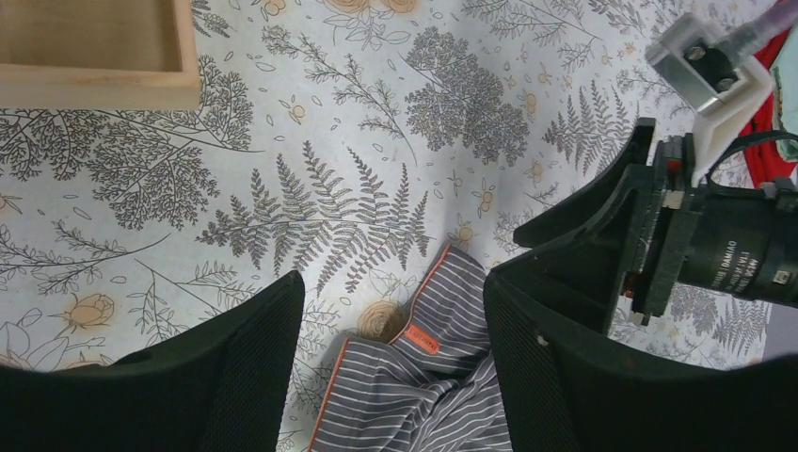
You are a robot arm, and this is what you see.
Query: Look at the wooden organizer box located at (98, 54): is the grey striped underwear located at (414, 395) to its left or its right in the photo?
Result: right
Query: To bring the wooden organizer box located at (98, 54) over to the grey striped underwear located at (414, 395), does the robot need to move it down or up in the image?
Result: down
